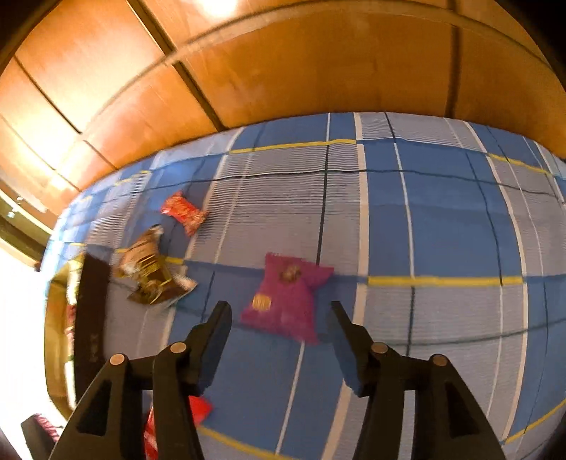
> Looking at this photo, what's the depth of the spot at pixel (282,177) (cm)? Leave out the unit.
22.1
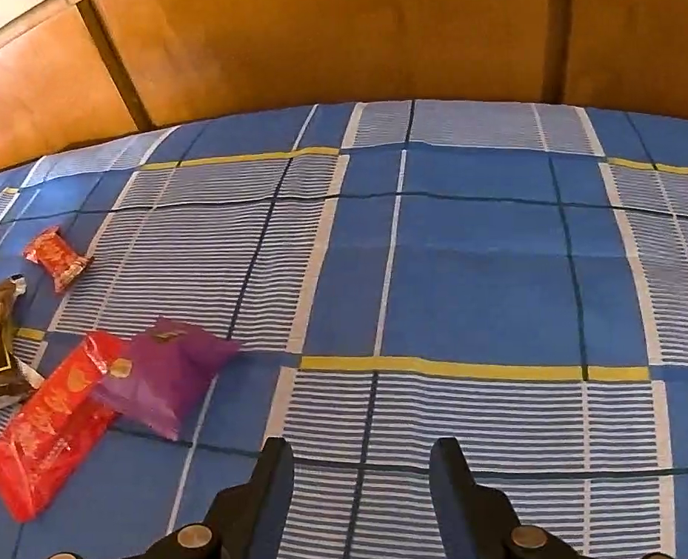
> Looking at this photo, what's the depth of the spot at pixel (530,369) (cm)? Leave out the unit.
18.4
